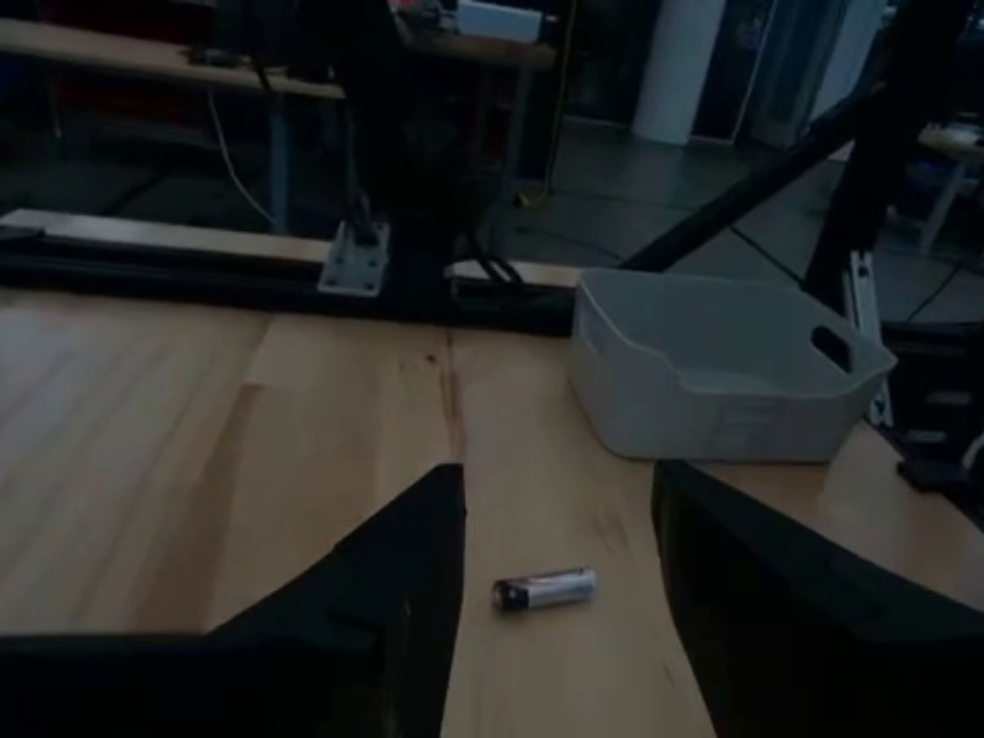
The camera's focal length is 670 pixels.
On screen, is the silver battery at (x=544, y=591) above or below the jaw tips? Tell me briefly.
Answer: The silver battery at (x=544, y=591) appears below the jaw tips in the photo.
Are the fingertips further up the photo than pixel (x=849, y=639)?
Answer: Yes.
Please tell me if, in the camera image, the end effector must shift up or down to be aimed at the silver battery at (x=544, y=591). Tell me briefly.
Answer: Go down to aim at the silver battery at (x=544, y=591).
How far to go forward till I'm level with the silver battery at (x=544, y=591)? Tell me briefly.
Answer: Estimated 6.2 inches.
